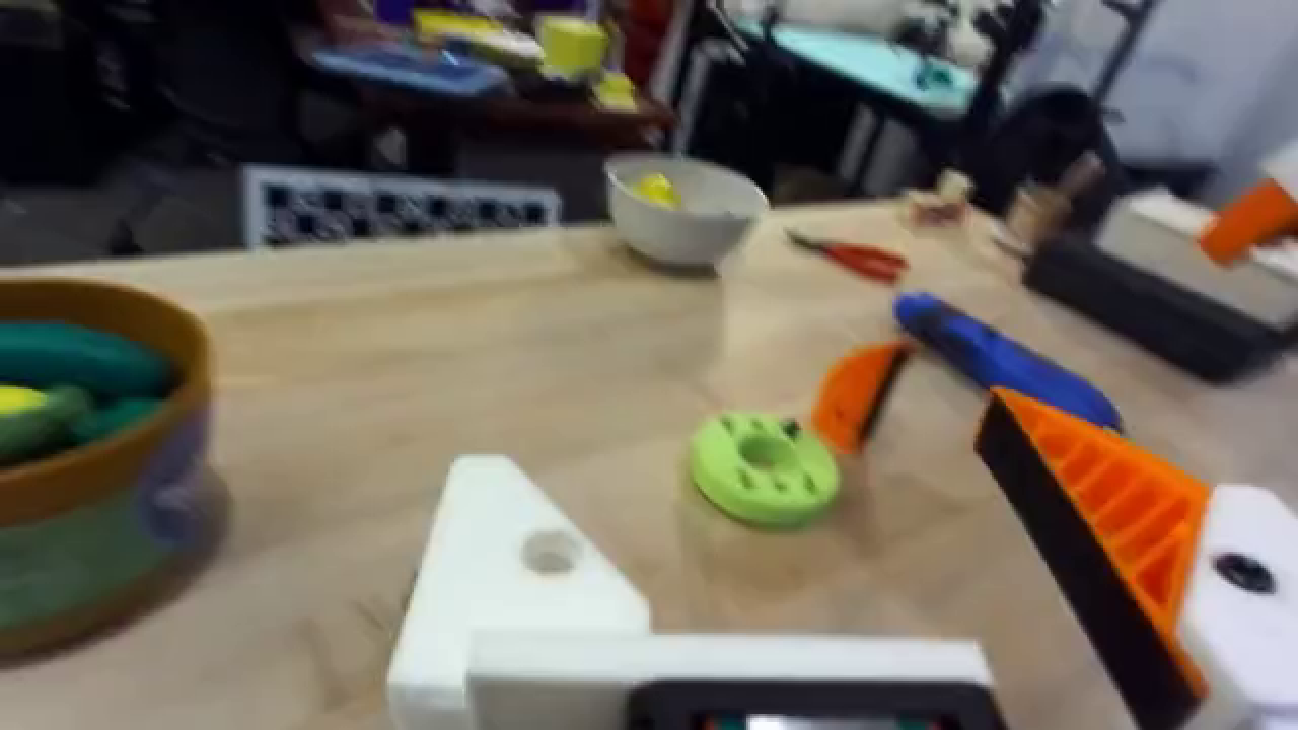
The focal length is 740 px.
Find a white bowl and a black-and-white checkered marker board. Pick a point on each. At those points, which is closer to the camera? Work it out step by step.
White bowl: at (686, 236), depth ≈ 64.0 cm
Black-and-white checkered marker board: at (309, 205), depth ≈ 151.5 cm
Comparison: 64.0 < 151.5
Closer: white bowl
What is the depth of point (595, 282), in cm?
64.2
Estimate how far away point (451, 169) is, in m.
1.634
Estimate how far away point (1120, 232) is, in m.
0.777
